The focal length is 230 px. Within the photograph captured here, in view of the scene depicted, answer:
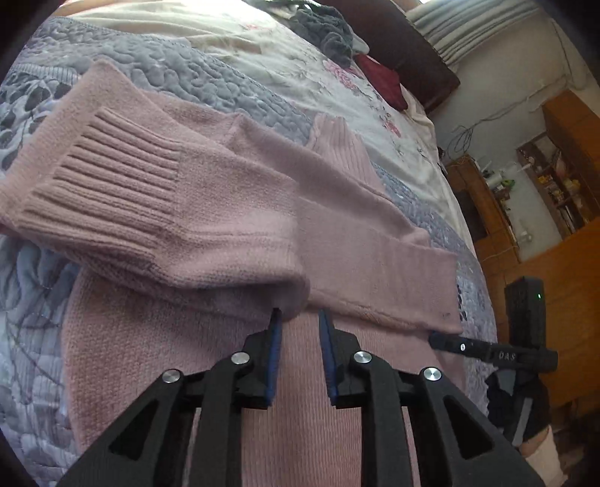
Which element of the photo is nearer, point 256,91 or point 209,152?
point 209,152

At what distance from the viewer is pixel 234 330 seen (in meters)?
0.12

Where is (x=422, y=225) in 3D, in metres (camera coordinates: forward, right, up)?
(0.409, 0.242, 0.059)

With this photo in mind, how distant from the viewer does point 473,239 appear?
1.52 metres

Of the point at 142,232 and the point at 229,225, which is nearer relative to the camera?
the point at 142,232

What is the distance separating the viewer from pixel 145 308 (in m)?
0.09

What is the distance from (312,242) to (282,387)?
12.3cm

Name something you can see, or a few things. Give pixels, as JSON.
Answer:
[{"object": "ribbed cuff", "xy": [101, 180]}]

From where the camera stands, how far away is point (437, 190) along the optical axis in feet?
2.09

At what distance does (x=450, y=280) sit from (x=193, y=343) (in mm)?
381

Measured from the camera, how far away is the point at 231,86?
213 mm

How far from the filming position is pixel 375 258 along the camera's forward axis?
0.835 feet

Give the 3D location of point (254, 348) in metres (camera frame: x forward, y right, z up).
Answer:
(0.083, -0.018, -0.036)

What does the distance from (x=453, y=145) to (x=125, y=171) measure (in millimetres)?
2409

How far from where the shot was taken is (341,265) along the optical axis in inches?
8.30

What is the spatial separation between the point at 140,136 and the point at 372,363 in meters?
0.16

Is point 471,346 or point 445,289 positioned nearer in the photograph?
point 471,346

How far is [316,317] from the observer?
16.5 cm
